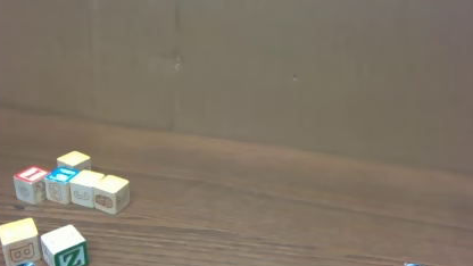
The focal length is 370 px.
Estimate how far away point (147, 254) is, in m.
0.366
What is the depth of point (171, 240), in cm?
38.9
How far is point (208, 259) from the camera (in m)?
0.367
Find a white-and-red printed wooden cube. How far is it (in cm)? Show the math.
Location: (30, 184)
Edges: (28, 202), (32, 166)
Size in pixels = √((32 − 28)² + (202 − 166)²) = 36 px
Real size ≈ 4.2 cm
Depth = focal length × real size ÷ size in pixels = 370 × 4.2 ÷ 36 = 43.2 cm
